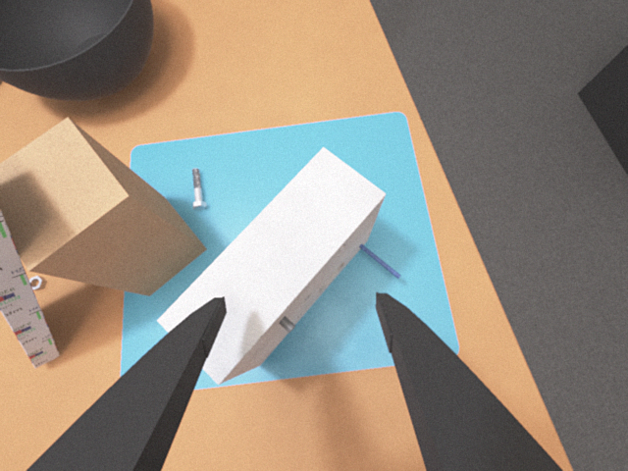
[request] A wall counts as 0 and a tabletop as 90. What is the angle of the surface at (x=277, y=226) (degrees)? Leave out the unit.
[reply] 90
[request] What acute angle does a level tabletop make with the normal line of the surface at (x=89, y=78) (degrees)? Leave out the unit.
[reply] 12
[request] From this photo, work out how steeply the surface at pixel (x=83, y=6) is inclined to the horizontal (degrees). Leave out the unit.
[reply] 50
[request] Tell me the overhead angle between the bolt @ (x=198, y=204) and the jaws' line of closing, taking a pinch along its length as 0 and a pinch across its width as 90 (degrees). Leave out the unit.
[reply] 80
